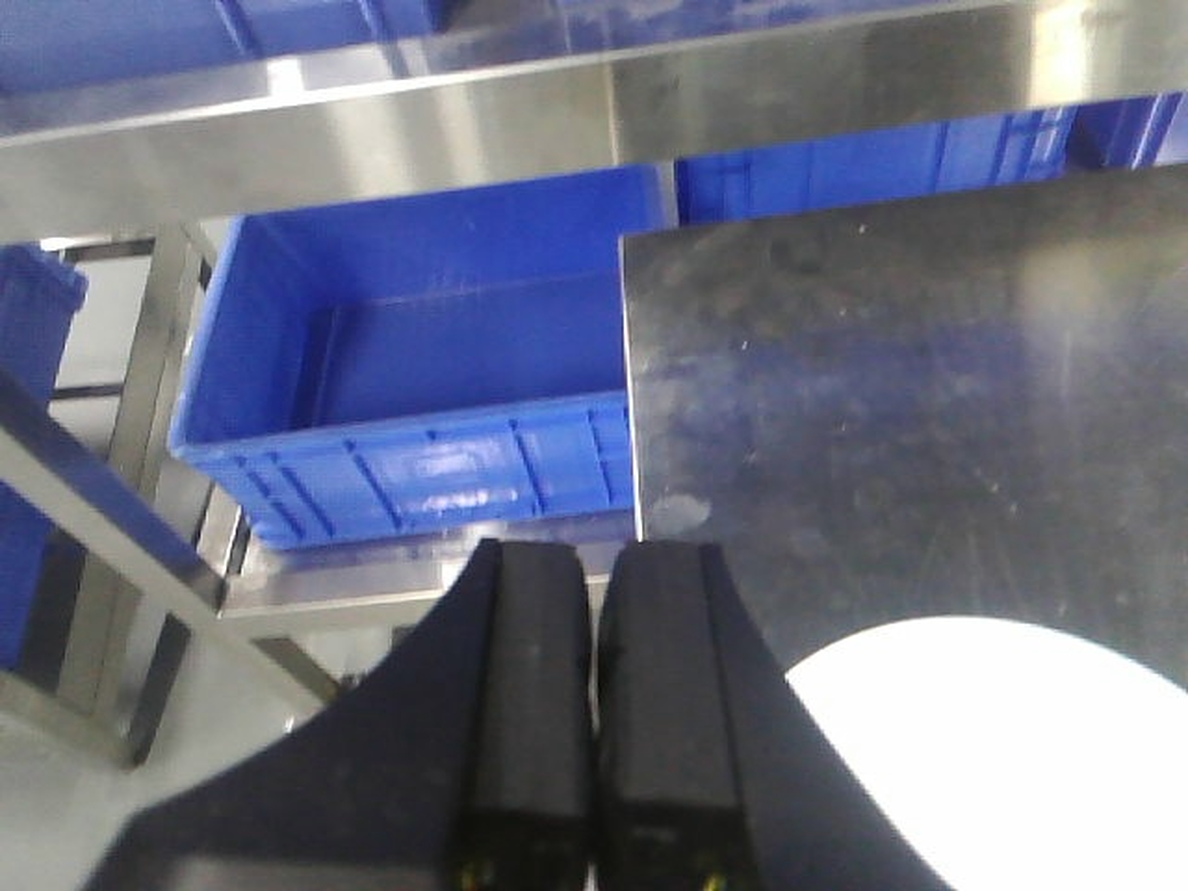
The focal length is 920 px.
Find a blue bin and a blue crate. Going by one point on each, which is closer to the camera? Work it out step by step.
Blue bin: at (975, 153), depth ≈ 92.7 cm
Blue crate: at (405, 370), depth ≈ 103.1 cm
Comparison: 92.7 < 103.1
Closer: blue bin
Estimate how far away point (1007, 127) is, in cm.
90.0
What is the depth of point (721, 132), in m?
0.437
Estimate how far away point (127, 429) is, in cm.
137.1
